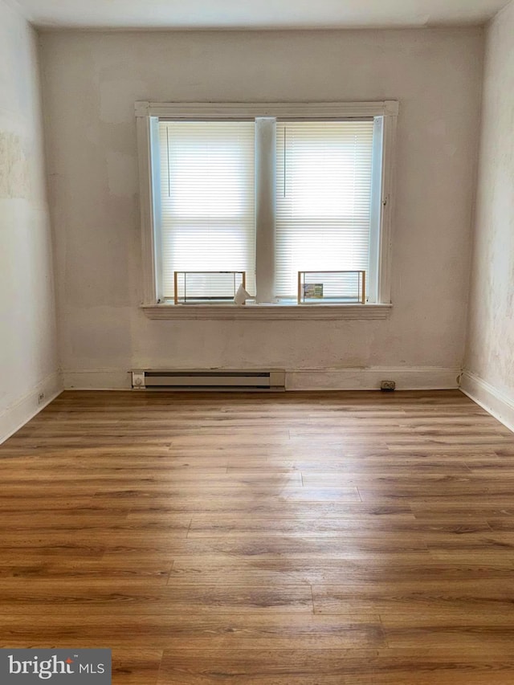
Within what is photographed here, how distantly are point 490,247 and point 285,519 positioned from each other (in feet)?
8.67

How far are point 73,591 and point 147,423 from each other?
1.77 meters

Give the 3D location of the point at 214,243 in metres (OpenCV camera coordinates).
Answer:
(-0.34, -0.80, 4.32)

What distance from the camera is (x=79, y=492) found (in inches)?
105

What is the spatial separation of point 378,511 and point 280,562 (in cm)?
62

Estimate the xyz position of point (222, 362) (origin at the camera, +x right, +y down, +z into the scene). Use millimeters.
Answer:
(-288, 166, 4414)

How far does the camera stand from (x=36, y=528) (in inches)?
92.4

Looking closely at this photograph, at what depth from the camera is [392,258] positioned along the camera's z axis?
13.9 feet

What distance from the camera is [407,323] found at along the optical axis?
171 inches

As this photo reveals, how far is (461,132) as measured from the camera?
4.09 m

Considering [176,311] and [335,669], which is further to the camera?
[176,311]

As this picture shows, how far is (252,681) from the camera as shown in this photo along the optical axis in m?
1.54

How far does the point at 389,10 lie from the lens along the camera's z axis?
3.64 metres

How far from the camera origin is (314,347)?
438 centimetres

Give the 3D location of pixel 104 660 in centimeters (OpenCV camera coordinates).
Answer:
(-46, 96, 161)

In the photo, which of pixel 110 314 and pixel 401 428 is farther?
pixel 110 314

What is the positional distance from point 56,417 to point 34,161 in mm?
1867

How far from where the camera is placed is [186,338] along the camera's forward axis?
4.38 meters

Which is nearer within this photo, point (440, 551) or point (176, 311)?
point (440, 551)

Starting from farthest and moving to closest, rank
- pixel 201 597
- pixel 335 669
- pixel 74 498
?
1. pixel 74 498
2. pixel 201 597
3. pixel 335 669

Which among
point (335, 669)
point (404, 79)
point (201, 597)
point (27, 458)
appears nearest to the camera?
point (335, 669)

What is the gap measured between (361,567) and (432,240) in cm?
290

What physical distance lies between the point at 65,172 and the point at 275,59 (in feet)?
5.97
